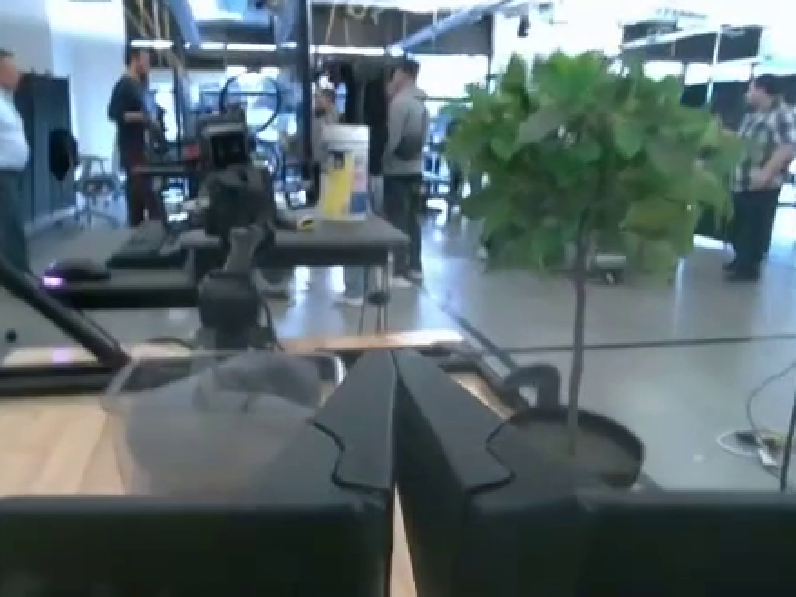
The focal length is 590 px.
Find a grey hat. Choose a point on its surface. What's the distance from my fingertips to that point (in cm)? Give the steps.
Where the fingertips would meet: pixel (394, 374), depth ~ 10.9 cm
Grey hat: pixel (211, 425), depth ~ 56.4 cm
Ahead = object depth - fingertip depth = 56.4 - 10.9 = 45.5 cm
Right of the fingertips ~ -13.1 cm
Down from the fingertips ~ 12.6 cm
Total distance = sqrt(ahead**2 + right**2 + down**2) = sqrt(45.5**2 + (-13.1)**2 + 12.6**2) = 49.0 cm
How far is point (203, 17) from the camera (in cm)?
494.0
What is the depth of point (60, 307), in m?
0.798
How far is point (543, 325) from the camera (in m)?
3.378
